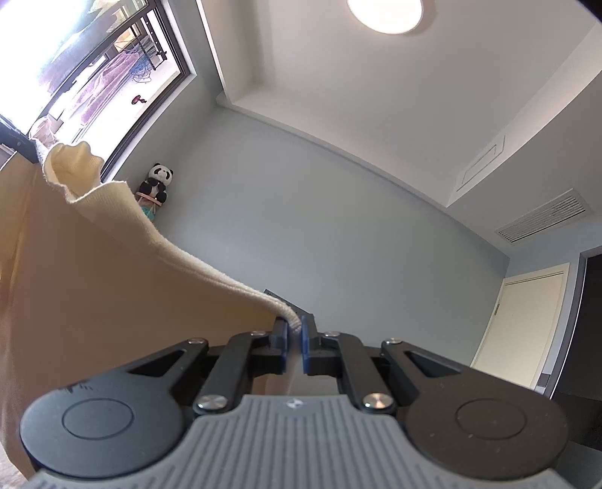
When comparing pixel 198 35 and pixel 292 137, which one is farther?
pixel 292 137

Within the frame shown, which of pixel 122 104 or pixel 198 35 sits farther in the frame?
pixel 122 104

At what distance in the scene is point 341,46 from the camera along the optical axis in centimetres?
160.2

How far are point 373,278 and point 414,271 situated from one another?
37.4cm

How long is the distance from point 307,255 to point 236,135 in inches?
52.98

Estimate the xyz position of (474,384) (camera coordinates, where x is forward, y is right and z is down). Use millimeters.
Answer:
(56, 46, 34)

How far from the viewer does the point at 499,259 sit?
7.410 ft

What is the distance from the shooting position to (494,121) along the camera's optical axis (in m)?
1.457

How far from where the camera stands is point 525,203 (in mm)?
1511

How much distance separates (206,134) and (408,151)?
192.0cm

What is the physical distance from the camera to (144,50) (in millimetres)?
2148

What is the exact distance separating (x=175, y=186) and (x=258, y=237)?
3.064 ft

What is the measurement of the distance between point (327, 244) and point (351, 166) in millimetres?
781

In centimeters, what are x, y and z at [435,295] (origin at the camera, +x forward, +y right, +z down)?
(217.9, 120.1, 36.8)

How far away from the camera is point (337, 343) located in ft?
0.308

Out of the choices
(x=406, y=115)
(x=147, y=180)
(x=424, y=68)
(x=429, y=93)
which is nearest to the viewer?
(x=424, y=68)

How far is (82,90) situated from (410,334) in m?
3.763

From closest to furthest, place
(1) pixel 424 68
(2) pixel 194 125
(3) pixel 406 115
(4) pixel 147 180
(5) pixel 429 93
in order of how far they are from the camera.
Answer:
(1) pixel 424 68
(5) pixel 429 93
(3) pixel 406 115
(4) pixel 147 180
(2) pixel 194 125

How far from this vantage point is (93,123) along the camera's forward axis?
212.2 centimetres

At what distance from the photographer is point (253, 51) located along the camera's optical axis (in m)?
1.998

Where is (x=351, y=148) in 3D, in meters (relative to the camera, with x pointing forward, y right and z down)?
(2.364, 0.503, -0.930)

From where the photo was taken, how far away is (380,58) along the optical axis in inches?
60.96

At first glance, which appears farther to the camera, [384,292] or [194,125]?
[194,125]
